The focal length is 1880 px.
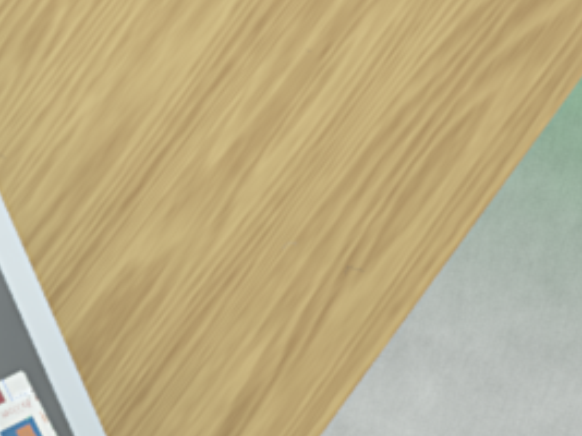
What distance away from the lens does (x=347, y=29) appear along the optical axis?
86.6cm

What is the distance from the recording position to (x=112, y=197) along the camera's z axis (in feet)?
2.792

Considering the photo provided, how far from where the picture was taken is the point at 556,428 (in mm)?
1624

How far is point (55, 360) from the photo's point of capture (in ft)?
2.401
